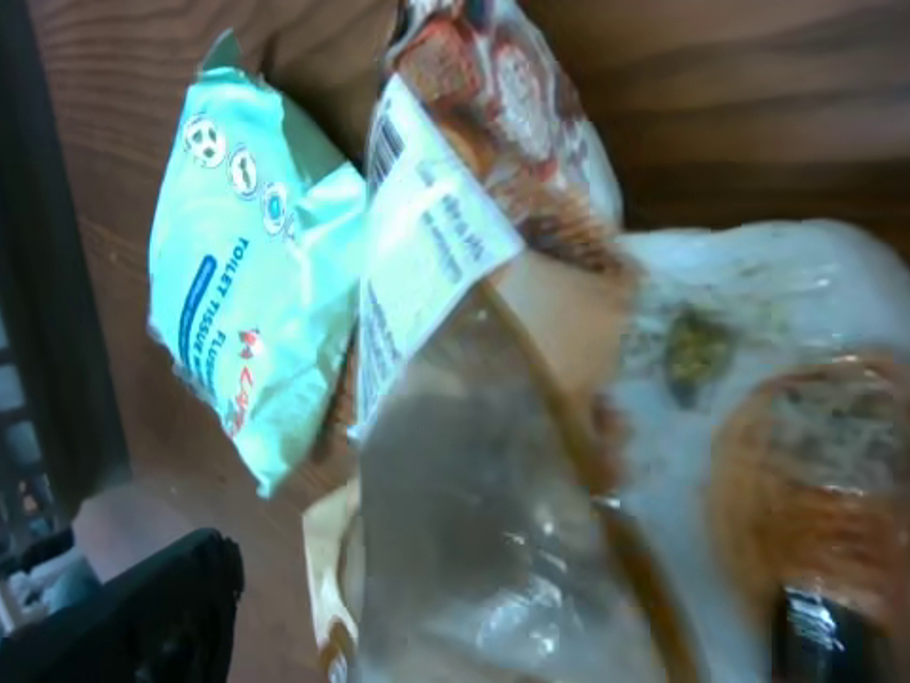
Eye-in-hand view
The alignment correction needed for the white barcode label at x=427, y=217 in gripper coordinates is 1.5 cm left and 4.8 cm up.
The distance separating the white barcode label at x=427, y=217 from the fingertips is 5.6 cm.
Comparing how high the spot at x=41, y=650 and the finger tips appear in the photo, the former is lower.
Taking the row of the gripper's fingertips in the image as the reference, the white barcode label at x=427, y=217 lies above it.
